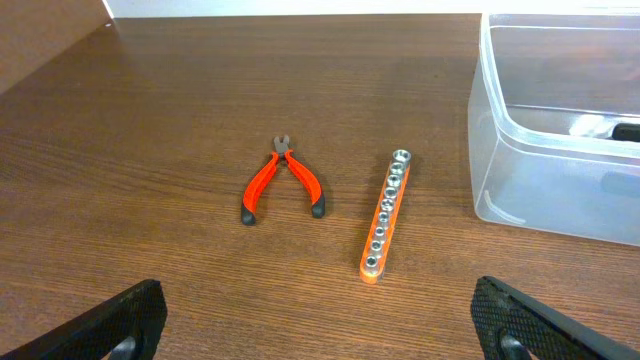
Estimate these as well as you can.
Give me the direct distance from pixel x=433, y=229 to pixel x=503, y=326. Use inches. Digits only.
7
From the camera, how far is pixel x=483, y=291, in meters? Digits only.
0.09
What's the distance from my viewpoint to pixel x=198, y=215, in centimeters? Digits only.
29
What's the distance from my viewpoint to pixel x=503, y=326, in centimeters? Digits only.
8
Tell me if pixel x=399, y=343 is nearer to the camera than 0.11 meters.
No
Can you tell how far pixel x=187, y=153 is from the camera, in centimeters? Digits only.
35
